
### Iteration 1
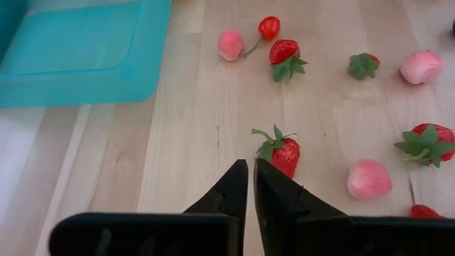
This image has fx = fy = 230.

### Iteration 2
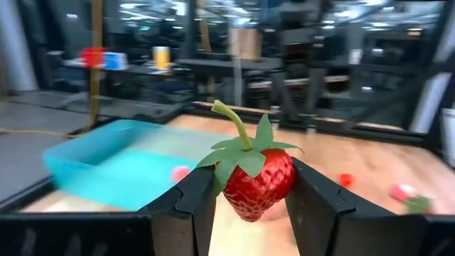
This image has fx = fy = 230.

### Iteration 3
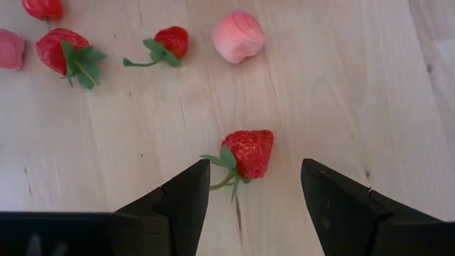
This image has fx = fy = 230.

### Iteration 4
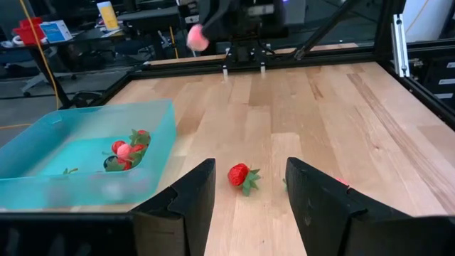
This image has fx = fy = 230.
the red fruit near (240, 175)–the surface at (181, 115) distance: 25.1 centimetres.
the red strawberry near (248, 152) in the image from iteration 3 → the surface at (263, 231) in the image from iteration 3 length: 5.9 centimetres.
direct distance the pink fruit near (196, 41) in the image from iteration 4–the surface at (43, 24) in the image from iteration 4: 219.6 centimetres.
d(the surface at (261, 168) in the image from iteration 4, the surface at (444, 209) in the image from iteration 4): 21.3 centimetres.
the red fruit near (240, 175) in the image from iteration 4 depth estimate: 30.6 centimetres.
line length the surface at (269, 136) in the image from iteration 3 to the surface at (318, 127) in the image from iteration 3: 3.4 centimetres.
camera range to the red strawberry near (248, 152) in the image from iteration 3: 13.1 centimetres.
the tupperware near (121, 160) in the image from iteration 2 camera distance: 46.5 centimetres.
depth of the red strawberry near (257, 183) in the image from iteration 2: 8.4 centimetres.
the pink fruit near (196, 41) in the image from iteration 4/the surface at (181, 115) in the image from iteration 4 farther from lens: The surface at (181, 115) in the image from iteration 4.
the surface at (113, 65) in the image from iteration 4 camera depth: 347.0 centimetres.
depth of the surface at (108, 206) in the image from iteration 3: 16.7 centimetres.
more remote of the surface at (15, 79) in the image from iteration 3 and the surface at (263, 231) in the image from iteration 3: The surface at (15, 79) in the image from iteration 3.
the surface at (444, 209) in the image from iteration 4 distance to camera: 25.2 centimetres.
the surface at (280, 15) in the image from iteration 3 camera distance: 15.7 centimetres.
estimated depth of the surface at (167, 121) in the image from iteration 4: 38.8 centimetres.
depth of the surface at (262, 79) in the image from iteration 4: 60.7 centimetres.
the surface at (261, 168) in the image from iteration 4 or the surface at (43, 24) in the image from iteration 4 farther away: The surface at (43, 24) in the image from iteration 4.
